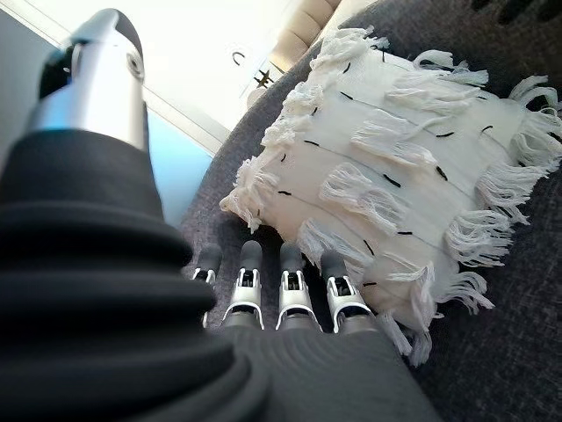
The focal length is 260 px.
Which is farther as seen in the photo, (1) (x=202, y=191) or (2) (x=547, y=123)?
(1) (x=202, y=191)

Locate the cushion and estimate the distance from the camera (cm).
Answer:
(395, 185), 36.4 cm

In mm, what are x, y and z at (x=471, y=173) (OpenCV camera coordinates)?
(285, -53, 347)

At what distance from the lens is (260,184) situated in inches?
17.52

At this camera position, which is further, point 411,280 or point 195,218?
point 195,218

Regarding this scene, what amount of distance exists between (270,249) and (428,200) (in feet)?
0.86

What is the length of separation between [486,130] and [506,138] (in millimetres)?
27

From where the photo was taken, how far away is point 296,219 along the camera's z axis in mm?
431

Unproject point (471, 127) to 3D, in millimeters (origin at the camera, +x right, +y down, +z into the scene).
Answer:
(287, -116, 348)

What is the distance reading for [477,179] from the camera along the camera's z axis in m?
0.35

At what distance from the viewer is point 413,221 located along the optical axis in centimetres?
35.6

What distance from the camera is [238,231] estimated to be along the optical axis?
0.51 m

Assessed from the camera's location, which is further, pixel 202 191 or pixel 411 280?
pixel 202 191

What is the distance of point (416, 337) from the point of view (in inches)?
14.34

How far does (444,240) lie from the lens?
350 mm

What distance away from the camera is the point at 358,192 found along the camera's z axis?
373 millimetres

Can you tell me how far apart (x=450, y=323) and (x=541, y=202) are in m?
0.19

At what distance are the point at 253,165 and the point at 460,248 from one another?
0.33m
